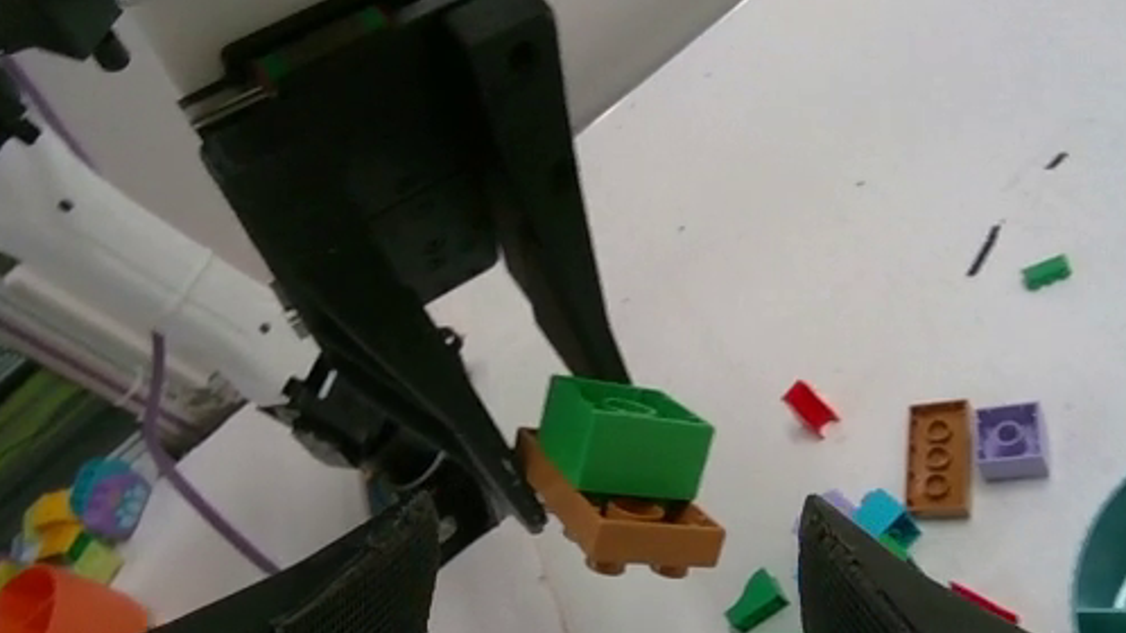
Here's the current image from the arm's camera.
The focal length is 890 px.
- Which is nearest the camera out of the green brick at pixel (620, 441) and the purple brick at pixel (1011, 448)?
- The green brick
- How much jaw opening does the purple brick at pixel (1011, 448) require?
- 34 mm
